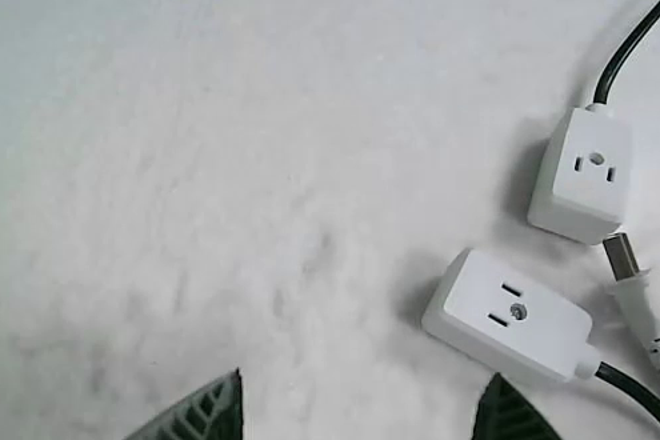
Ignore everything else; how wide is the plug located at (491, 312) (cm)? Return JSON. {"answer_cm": 3.2}
